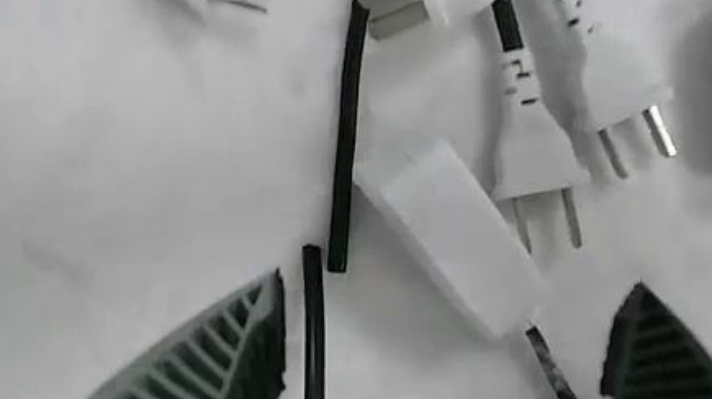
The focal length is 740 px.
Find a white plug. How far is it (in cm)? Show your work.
Location: (534, 157)
Opposite edges: (496, 148), (573, 151)
Size in the image = √((573 - 496)² + (151 - 148)²) = 77 px
True size ≈ 2.0 cm
Distance from the camera = focal length · true size / size in the image = 740 · 2.0 / 77 = 19.2 cm
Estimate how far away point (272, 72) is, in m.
0.202
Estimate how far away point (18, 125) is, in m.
0.204
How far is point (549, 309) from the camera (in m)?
0.194
